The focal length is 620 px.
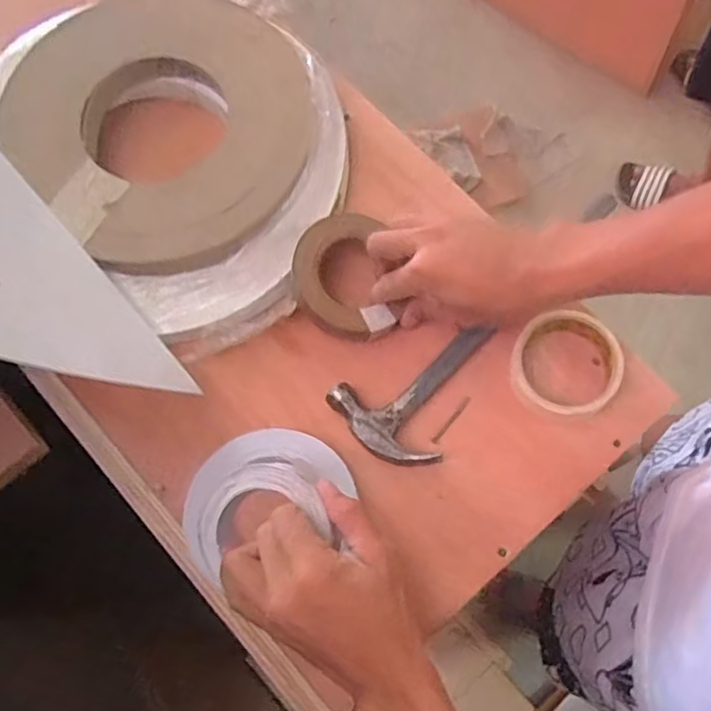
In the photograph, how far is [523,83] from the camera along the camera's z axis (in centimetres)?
176.7

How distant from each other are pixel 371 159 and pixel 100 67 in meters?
0.244

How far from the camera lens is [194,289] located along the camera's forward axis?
22.09 inches

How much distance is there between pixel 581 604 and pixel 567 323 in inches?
11.12

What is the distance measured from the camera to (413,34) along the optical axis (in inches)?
75.60

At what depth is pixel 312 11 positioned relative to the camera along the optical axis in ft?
6.524

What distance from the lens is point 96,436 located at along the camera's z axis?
20.85 inches

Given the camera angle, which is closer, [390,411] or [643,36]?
[390,411]

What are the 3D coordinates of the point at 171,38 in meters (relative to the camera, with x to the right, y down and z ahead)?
(-0.157, -0.273, 0.620)

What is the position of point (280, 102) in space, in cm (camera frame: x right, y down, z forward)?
(-6.1, -21.2, 58.6)

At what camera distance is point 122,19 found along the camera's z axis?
626 mm

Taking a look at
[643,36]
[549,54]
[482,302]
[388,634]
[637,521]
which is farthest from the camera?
[549,54]

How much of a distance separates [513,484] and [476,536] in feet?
0.172

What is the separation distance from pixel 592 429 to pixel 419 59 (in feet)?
5.430

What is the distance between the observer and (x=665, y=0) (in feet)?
4.845

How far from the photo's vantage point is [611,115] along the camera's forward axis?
1.715 m

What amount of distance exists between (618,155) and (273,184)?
144.1 centimetres

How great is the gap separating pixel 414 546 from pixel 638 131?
5.257 feet

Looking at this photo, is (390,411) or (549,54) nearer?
(390,411)

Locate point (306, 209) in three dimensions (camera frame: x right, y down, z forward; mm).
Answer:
(-39, -120, 561)

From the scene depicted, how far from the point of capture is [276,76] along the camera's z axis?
597 mm

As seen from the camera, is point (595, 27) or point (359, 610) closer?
point (359, 610)

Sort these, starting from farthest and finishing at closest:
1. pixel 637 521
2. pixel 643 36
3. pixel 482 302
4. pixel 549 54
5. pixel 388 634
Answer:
pixel 549 54 > pixel 643 36 > pixel 637 521 > pixel 482 302 > pixel 388 634
